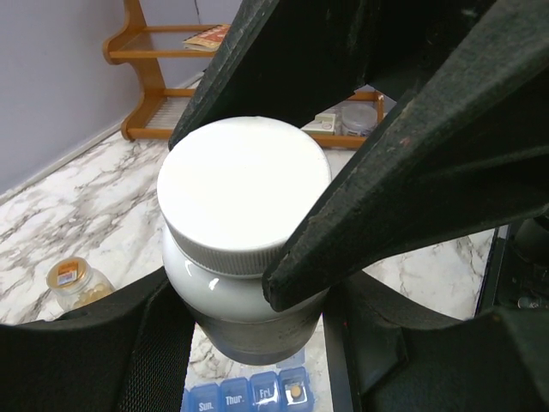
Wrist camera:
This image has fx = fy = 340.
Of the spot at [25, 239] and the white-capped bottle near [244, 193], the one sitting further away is the spot at [25, 239].
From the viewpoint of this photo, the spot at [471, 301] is thirty-eight centimetres away.
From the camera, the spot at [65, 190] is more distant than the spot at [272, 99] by forty-eight centimetres.
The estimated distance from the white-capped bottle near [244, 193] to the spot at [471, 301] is forty centimetres.
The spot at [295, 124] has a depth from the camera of eleven centimetres.
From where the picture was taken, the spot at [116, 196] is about fifty-five centimetres away.
